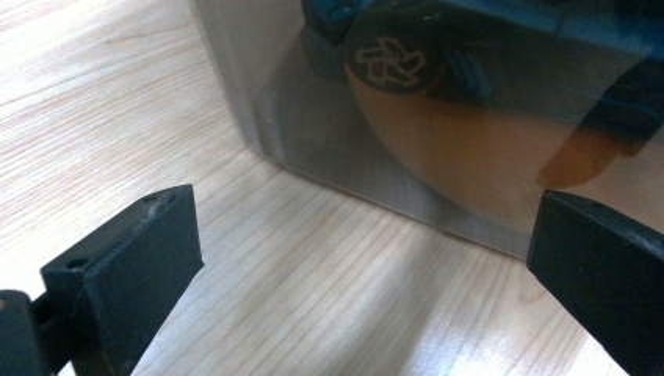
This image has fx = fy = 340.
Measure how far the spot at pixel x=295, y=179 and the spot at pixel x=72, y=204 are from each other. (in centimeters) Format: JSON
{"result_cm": 8.8}

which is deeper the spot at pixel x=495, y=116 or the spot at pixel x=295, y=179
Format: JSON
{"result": "spot at pixel x=295, y=179"}

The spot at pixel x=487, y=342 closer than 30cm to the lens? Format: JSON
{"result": true}

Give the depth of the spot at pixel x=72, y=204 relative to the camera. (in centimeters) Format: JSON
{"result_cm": 13.1}

